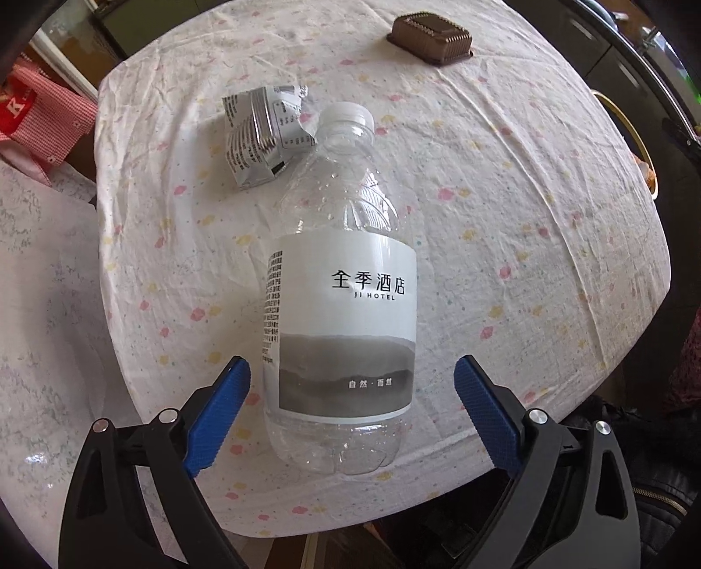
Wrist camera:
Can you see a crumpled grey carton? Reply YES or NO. YES
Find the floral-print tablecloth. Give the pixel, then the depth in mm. (503, 210), 151 mm
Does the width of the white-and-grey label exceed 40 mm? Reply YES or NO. YES
